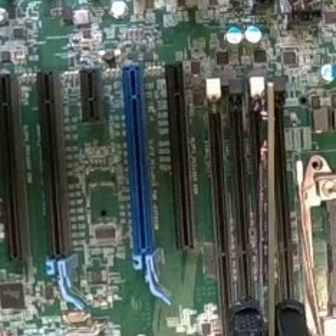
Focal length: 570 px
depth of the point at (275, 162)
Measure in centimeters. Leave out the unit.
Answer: 27.4
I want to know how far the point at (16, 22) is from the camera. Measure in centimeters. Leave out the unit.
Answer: 28.5
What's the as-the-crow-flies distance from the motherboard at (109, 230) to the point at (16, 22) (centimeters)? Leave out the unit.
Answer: 11.2
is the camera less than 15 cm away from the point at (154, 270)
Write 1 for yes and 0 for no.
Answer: 0
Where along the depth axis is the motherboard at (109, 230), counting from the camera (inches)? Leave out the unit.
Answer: 11.1
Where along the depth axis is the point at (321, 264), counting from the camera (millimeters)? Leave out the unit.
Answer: 277
